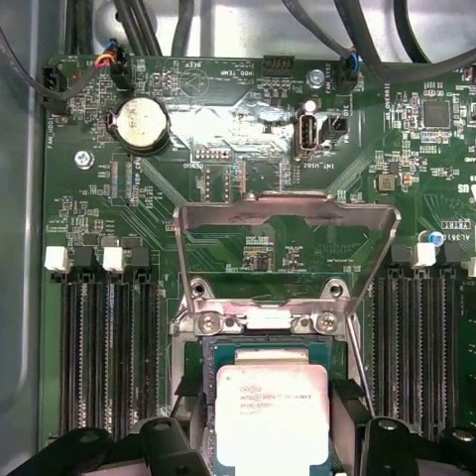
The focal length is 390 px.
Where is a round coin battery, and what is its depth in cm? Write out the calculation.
Position in the image: (142, 123)
Edge pixels: (121, 103), (163, 146)
Apparent size = √((163 − 121)² + (146 − 103)²) = 60 px
Physical size ≈ 2.4 cm
Distance = focal length × physical size / apparent size = 390 × 2.4 / 60 = 15.6 cm
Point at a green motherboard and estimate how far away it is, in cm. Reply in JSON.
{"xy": [405, 169], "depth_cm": 16.6}
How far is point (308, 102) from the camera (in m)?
0.153
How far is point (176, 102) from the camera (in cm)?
16.3
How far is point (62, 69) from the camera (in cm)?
16.0
